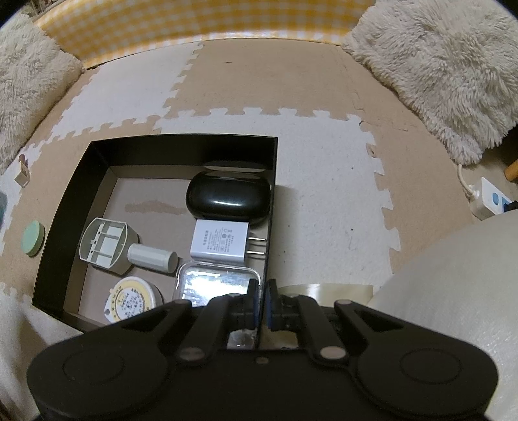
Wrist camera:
| the tape roll range from camera | 0.199 m |
| the black oval case tip-to-tip length | 0.079 m |
| measured depth of the white charger plug | 0.196 m |
| sensor-to-yellow round tin distance | 0.176 m |
